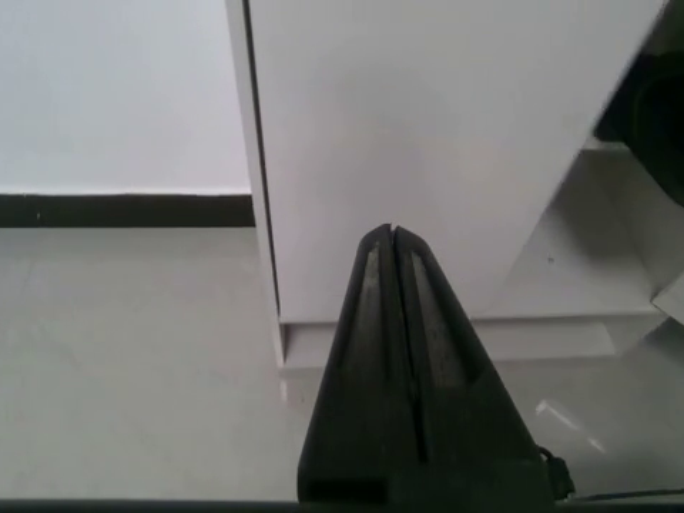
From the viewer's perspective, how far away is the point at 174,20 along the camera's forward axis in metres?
0.568

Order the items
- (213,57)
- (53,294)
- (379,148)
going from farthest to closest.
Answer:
(53,294) > (213,57) > (379,148)

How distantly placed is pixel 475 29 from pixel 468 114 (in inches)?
2.59

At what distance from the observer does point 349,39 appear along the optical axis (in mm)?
303

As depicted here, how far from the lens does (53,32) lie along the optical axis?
0.573 m

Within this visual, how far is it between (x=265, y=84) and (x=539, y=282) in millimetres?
481

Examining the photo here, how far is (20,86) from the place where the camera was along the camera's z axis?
2.036 feet

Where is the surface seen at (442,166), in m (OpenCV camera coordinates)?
(0.085, -0.077, 0.393)

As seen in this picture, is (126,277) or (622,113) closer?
(622,113)

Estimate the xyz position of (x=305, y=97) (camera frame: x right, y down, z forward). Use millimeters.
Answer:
(-26, -113, 332)

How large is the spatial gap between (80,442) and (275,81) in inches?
21.75

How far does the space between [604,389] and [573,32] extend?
0.600 meters

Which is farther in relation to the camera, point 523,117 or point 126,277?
point 126,277

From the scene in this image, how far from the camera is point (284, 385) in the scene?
677 millimetres

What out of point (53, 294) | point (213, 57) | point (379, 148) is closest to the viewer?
point (379, 148)

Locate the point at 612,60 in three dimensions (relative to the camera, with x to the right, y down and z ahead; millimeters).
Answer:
(192, -140, 325)

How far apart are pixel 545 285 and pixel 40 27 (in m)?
0.723

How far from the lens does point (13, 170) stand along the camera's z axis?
716 millimetres

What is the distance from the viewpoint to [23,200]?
0.747m

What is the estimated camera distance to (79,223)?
0.782 meters

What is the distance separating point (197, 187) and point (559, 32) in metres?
0.591

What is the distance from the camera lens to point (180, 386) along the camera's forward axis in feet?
2.175

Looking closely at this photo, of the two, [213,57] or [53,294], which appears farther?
[53,294]
